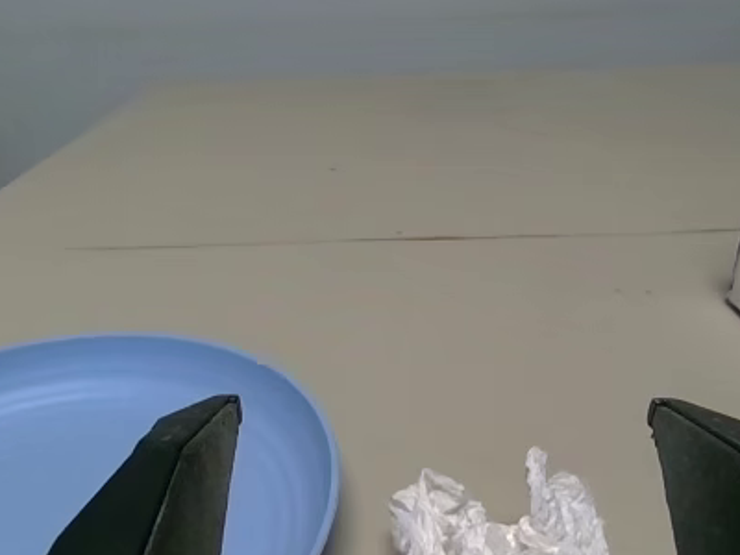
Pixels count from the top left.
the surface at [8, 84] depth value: 1.365 m
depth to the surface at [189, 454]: 0.096 m
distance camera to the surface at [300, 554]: 0.193 m
